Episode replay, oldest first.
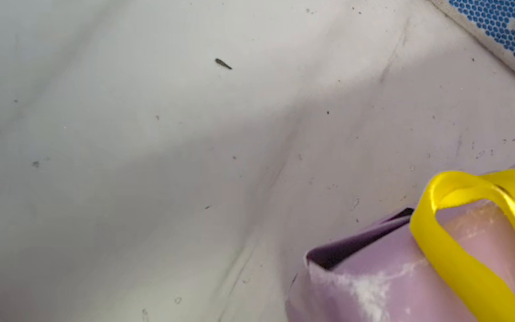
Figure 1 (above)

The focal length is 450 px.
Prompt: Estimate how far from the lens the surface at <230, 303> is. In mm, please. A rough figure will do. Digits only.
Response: 185

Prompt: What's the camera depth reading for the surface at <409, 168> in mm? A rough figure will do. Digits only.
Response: 210

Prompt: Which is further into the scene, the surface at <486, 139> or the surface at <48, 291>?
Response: surface at <486, 139>

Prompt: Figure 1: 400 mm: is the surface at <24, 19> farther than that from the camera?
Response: no

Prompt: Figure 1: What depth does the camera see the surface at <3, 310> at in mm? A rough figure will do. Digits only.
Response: 176

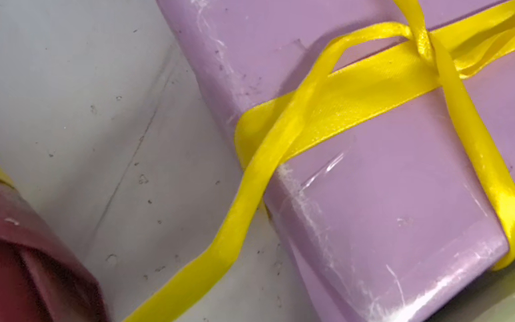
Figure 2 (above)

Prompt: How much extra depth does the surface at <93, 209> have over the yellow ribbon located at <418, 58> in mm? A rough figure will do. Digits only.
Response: 70

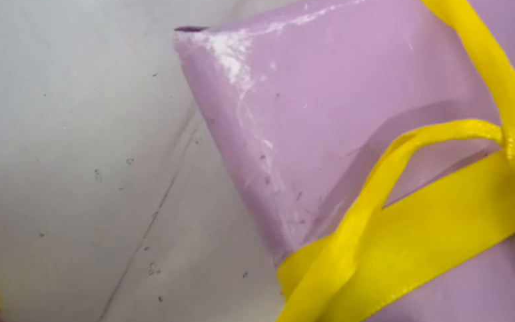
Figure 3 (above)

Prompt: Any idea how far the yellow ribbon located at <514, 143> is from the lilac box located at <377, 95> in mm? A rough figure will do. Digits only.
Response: 37

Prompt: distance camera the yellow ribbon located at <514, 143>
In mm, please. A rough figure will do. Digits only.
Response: 101

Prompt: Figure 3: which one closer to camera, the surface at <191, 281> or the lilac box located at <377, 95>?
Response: lilac box located at <377, 95>

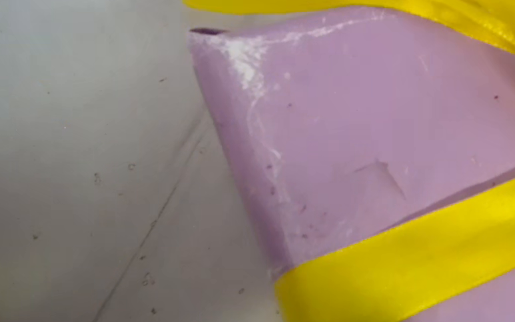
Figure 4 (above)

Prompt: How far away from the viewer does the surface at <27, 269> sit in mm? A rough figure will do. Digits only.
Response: 173

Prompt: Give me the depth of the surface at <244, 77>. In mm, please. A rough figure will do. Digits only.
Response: 110

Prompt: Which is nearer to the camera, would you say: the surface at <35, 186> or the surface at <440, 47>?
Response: surface at <440, 47>

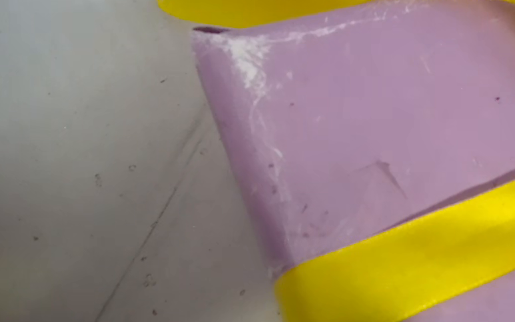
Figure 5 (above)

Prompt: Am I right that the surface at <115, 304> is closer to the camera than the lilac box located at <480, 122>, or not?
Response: no

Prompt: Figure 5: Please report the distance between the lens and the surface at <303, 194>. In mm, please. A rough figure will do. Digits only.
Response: 102

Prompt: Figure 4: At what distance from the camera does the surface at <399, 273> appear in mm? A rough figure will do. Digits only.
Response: 98

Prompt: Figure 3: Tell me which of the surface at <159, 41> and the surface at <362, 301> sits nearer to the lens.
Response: surface at <362, 301>

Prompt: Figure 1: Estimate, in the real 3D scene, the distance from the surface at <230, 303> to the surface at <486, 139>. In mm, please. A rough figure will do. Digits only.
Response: 150

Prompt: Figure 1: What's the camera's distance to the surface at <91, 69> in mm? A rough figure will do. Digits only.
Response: 200

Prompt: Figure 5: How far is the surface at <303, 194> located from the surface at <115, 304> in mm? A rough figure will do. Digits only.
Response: 95

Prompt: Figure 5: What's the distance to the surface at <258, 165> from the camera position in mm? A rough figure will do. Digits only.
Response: 105

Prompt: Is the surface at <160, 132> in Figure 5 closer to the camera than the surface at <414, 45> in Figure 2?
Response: no

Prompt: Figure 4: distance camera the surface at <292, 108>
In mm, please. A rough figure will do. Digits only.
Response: 108

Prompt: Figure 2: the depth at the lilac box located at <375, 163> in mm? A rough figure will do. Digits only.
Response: 140

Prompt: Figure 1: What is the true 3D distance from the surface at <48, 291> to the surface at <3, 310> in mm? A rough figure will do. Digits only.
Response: 12

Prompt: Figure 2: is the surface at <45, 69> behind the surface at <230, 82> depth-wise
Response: yes

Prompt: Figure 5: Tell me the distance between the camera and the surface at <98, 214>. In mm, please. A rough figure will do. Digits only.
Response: 178

